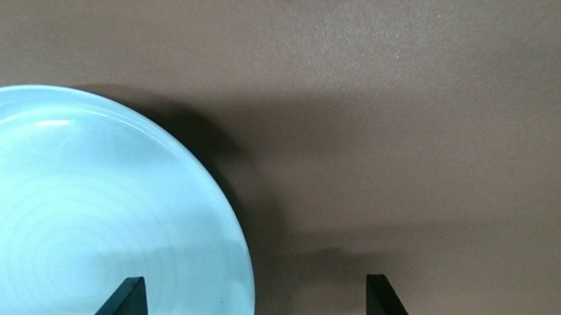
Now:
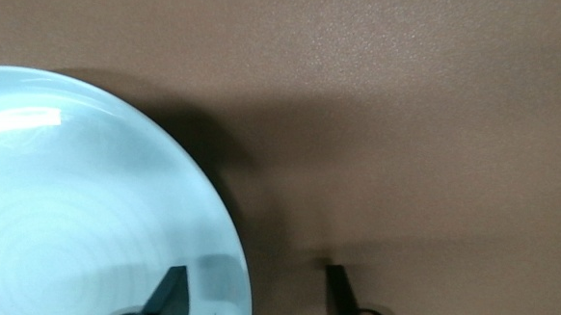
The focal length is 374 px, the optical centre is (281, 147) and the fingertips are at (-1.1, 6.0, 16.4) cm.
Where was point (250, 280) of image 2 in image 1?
[252, 264]
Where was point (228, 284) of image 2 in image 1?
[232, 268]
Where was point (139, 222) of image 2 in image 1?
[150, 213]
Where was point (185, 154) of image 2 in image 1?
[188, 153]
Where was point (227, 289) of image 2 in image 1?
[229, 271]
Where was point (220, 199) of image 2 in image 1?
[221, 192]
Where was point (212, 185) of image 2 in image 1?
[214, 180]
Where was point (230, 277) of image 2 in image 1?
[233, 262]
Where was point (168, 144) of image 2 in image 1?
[176, 147]
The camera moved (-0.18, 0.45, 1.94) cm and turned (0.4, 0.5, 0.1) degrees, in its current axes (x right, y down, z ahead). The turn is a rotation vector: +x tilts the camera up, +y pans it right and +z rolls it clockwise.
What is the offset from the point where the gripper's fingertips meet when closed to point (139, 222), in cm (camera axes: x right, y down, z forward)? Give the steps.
Match in image 1: (150, 213)
Lens distortion: small
With the camera's turn undone = (150, 213) rotated by (-0.4, -0.5, -0.1) degrees = (146, 216)
Disparity in x = 146 - 139 = 7 px, too small to triangulate
Depth by eye ≈ 15.9 cm
Right of the camera = (x - centre x) · depth / focal length = (139 - 281) · 15.9 / 374 = -6.0 cm
Down from the camera = (y - centre y) · depth / focal length = (222 - 147) · 15.9 / 374 = 3.2 cm
From the fingertips = (right, down, depth) - fingertips = (-6.0, 3.2, 15.9) - (-1.1, 6.0, 16.4) = (-4.9, -2.8, -0.5) cm
Between the fingers? no
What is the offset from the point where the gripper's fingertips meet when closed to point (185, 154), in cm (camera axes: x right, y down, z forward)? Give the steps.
Match in image 1: (188, 153)
Lens distortion: small
With the camera's turn undone = (188, 153) rotated by (-0.4, -0.5, -0.1) degrees = (185, 156)
Disparity in y = 156 - 154 = 2 px, too small to triangulate
Depth by eye ≈ 14.5 cm
Right of the camera = (x - centre x) · depth / focal length = (185 - 281) · 14.5 / 374 = -3.7 cm
Down from the camera = (y - centre y) · depth / focal length = (154 - 147) · 14.5 / 374 = 0.3 cm
From the fingertips = (right, down, depth) - fingertips = (-3.7, 0.3, 14.5) - (-1.1, 6.0, 16.4) = (-2.6, -5.7, -1.9) cm
Between the fingers? no
